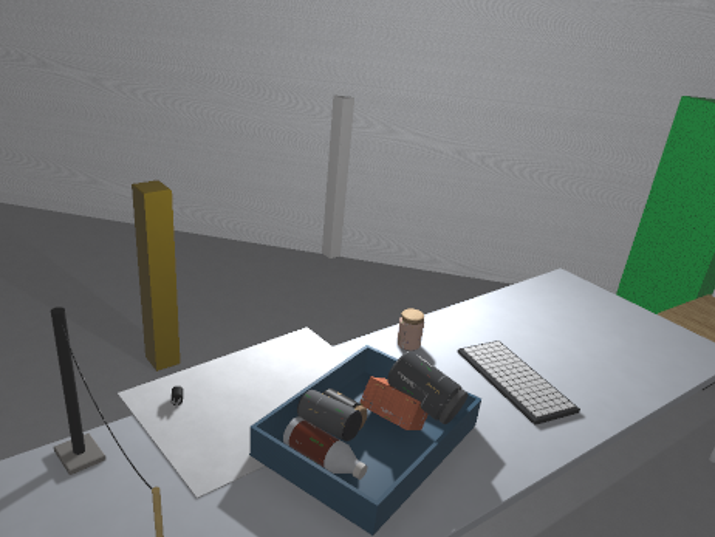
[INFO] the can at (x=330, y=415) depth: 1.3 m
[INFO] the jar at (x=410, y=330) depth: 1.7 m
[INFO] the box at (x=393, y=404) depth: 1.4 m
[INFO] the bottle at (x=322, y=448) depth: 1.2 m
